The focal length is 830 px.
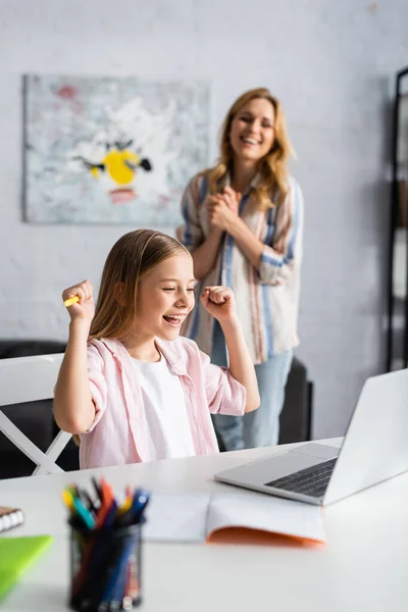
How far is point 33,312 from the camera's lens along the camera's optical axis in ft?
11.6

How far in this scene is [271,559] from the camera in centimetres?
93

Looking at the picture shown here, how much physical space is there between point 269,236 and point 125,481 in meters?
1.32

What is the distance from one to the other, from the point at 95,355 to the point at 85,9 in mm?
2401

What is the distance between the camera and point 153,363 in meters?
1.52

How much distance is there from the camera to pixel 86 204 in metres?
3.51

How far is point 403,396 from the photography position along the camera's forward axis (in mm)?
1146

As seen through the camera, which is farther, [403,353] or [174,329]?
[403,353]

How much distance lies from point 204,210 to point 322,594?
166cm

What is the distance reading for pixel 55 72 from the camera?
3438 mm

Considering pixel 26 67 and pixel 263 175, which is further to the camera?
pixel 26 67

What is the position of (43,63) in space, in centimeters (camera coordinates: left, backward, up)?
(66, -343, 99)

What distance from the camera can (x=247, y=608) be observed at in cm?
81

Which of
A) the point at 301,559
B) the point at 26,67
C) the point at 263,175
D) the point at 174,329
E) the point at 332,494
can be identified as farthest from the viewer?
the point at 26,67

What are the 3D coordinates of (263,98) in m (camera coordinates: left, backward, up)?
(-0.17, -2.40, 0.60)

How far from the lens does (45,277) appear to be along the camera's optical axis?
3518 millimetres

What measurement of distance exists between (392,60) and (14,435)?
2887 mm

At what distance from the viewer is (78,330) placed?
1.26 m

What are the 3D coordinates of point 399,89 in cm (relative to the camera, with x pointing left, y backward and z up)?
(-87, -370, 96)

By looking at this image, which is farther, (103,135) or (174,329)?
(103,135)

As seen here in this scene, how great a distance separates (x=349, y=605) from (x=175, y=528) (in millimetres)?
246

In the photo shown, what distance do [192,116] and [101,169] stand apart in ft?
1.49

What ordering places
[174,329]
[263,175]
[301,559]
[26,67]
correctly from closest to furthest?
[301,559] → [174,329] → [263,175] → [26,67]
